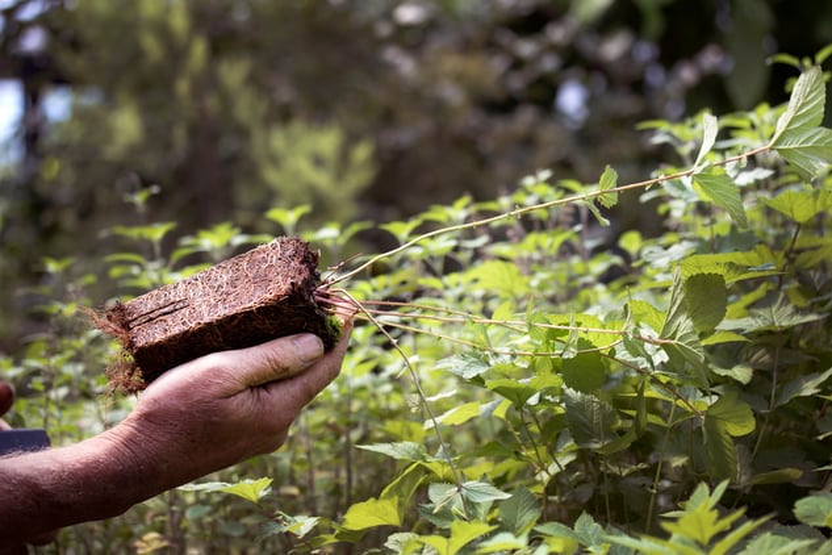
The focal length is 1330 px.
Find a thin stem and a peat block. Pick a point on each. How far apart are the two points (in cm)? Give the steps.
Thin stem: at (536, 208), depth ≈ 95.8 cm
Peat block: at (221, 311), depth ≈ 100.0 cm
Difference across the image ≈ 24.5 cm
Depth difference = 100.0 - 95.8 = 4.2 cm
Distance = sqrt(difference across the image^2 + depth difference^2) = sqrt(24.5^2 + 4.2^2) = 24.9 cm
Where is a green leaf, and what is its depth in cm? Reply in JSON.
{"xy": [682, 337], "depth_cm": 92.1}
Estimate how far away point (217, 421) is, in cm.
95.8
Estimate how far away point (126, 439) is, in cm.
95.1
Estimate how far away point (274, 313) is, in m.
0.988
